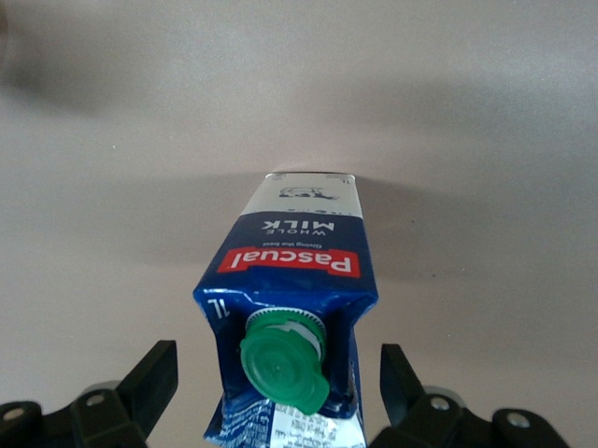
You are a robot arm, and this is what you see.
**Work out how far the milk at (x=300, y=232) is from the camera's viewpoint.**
168 millimeters or so.

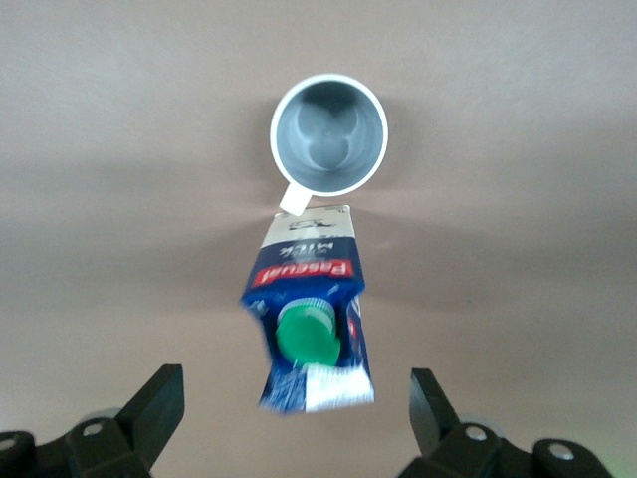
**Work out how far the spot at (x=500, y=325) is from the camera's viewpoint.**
416 millimeters or so.

